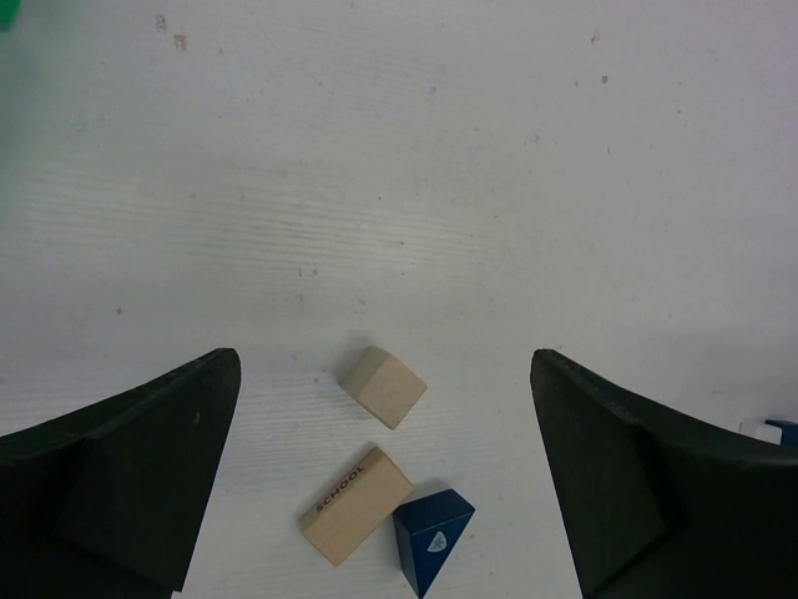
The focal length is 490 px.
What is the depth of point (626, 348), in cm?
34.5
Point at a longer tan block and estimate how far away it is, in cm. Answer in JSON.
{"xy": [355, 503], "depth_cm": 26.2}
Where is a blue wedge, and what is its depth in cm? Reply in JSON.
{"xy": [433, 540], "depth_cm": 26.4}
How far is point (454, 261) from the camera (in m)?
0.292
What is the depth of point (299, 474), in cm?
26.4
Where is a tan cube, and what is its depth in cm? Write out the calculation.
Location: (384, 388)
Edges: (358, 364), (410, 408)
Size in pixels = √((410 - 358)² + (408 - 364)²) = 68 px
True size ≈ 3.7 cm
Depth = focal length × true size / size in pixels = 490 × 3.7 / 68 = 26.7 cm
